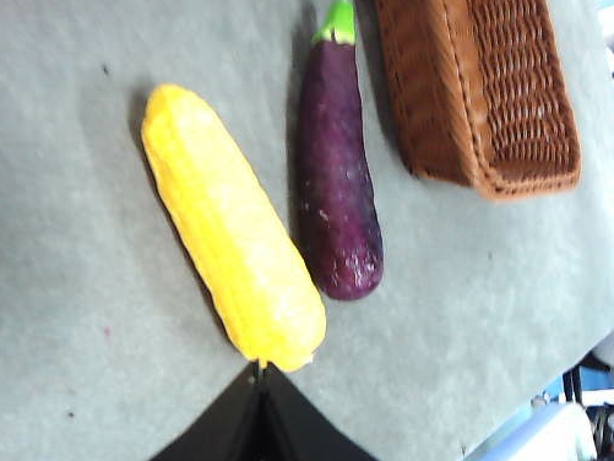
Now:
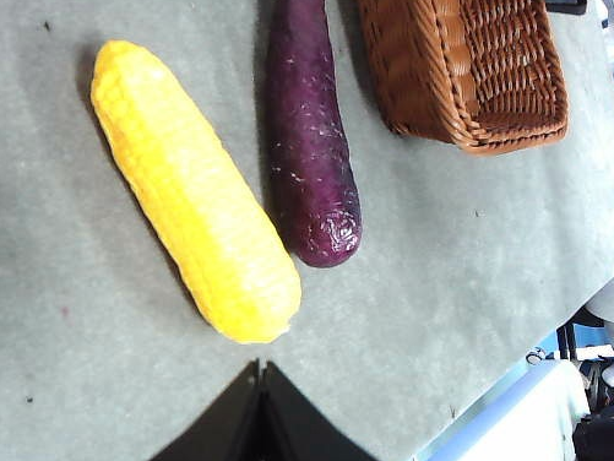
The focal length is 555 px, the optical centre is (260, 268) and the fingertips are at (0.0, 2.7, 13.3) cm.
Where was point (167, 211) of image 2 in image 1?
[206, 242]
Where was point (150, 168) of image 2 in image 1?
[193, 203]
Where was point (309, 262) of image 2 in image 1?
[331, 295]
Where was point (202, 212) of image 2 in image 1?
[239, 245]
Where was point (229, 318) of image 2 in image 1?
[258, 346]
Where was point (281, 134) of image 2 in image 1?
[310, 174]
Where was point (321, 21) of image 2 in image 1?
[352, 72]
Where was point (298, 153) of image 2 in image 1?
[326, 193]
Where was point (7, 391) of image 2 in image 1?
[52, 405]
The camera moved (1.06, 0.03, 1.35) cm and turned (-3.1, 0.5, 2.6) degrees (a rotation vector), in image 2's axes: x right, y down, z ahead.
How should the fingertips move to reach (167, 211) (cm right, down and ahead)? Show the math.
Same point in image 1: (206, 242)
Lens distortion: small
Corrected for the turn = (206, 242) rotated by (3.1, -0.5, -2.6) degrees = (199, 214)
Disparity in x = 199 - 167 = 32 px
Pixels from centre = 199 - 260 = -61 px
Depth = (focal length * move right - pixels from centre * move ahead) / disparity = (555 * 1.06 - (-61) * 1.35) / 32 = (588.3 - (-82.35)) / 32 = 670.65 / 32 = 21.0 cm
Right of the camera = (x - centre x) * depth / focal length = (167 - 260) * 21.0 / 555 = -3.5 cm
Down from the camera = (y - centre y) * depth / focal length = (211 - 268) * 21.0 / 555 = -2.2 cm
From the fingertips = (right, down, depth) - fingertips = (-3.5, -2.2, 21.0) - (0.0, 2.7, 13.3) = (-3.5, -4.9, 7.7) cm
Between the fingers? no
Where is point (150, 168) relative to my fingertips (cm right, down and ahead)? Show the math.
Same point in image 1: (193, 203)
Lens distortion: small
Corrected for the turn = (193, 203) rotated by (3.1, -0.5, -2.6) degrees = (184, 176)
Disparity in x = 184 - 150 = 34 px
Pixels from centre = 184 - 260 = -76 px
Depth = (focal length * move right - pixels from centre * move ahead) / disparity = (555 * 1.06 - (-76) * 1.35) / 34 = (588.3 - (-102.6)) / 34 = 690.9 / 34 = 20.3 cm
Right of the camera = (x - centre x) * depth / focal length = (150 - 260) * 20.3 / 555 = -4.0 cm
Down from the camera = (y - centre y) * depth / focal length = (168 - 268) * 20.3 / 555 = -3.7 cm
From the fingertips = (right, down, depth) - fingertips = (-4.0, -3.7, 20.3) - (0.0, 2.7, 13.3) = (-4.0, -6.4, 7.0) cm
Between the fingers? no
